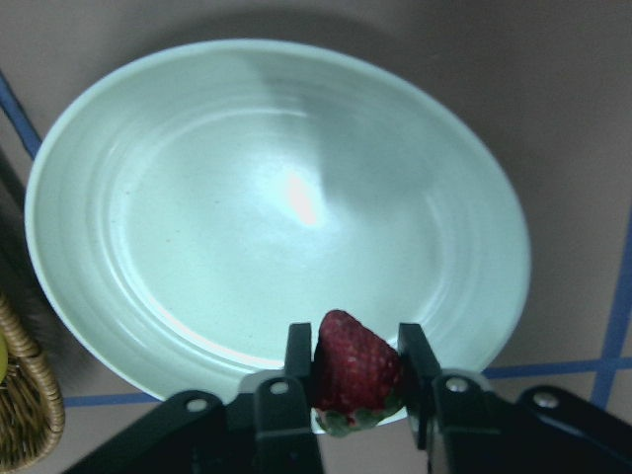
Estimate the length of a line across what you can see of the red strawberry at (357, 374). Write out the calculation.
True size ≈ 3.2 cm
Opposite edges: (357, 321), (357, 430)
Apparent size = 430 − 321 = 109 px
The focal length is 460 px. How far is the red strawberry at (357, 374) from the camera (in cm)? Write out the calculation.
Distance = focal length × true size / apparent size = 460 × 3.2 / 109 = 13.5 cm
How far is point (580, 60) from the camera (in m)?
0.154
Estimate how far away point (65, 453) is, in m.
0.322
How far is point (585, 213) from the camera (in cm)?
18.8
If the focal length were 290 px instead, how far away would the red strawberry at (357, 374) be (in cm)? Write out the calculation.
Distance = focal length × true size / apparent size = 290 × 3.2 / 109 = 8.5 cm
